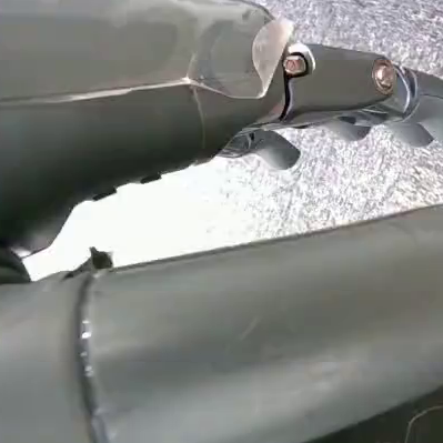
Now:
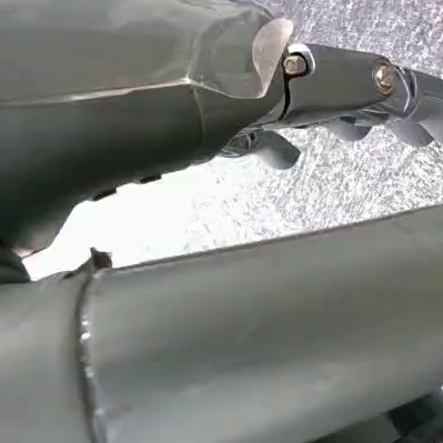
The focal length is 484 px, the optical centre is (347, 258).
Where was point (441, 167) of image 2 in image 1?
[422, 192]
